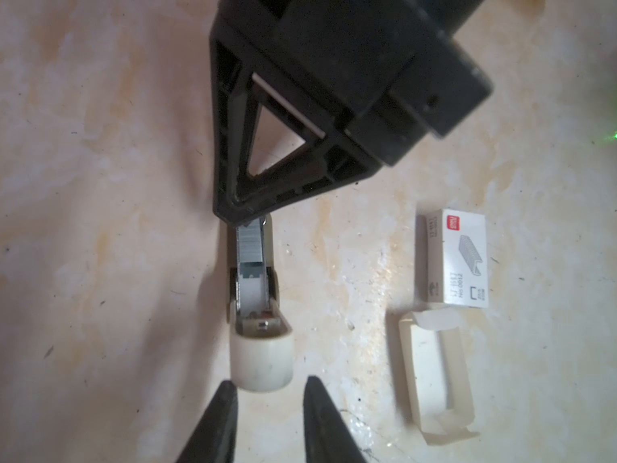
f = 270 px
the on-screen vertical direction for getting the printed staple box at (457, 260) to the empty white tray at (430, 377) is down
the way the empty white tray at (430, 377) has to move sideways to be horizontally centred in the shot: left.
